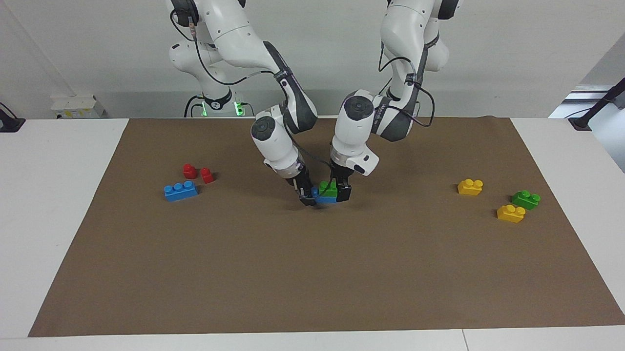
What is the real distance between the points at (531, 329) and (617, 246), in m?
0.450
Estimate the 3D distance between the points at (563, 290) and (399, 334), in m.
0.505
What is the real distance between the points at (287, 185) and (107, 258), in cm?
58.0
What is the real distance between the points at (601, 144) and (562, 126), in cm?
15.0
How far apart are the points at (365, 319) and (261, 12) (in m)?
1.450
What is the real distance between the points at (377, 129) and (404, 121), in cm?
7.2
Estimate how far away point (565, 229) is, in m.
0.970
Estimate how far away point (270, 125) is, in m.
0.746
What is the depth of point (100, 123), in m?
1.199
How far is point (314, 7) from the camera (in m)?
1.501
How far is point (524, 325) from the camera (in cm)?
80.4
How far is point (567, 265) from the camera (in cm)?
90.0
